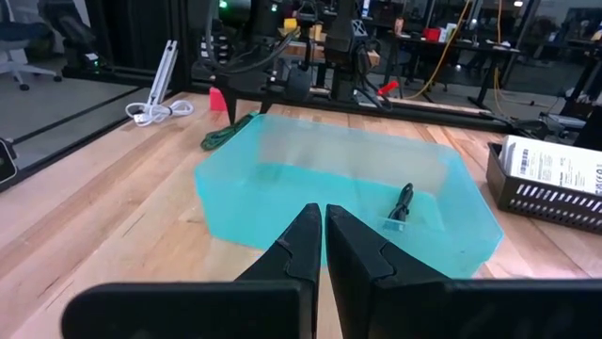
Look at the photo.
Of pixel (517,165) and pixel (114,217), the more distant from the viewpoint is pixel (517,165).
Of pixel (439,78) and pixel (39,293), the more distant from the viewpoint is pixel (439,78).
Of pixel (366,267) and pixel (122,124), the more distant from the viewpoint is pixel (122,124).
The distance from the camera to pixel (159,88) is 60 centimetres.
A straight line from pixel (122,124) to pixel (366,267) would be 53 centimetres long.
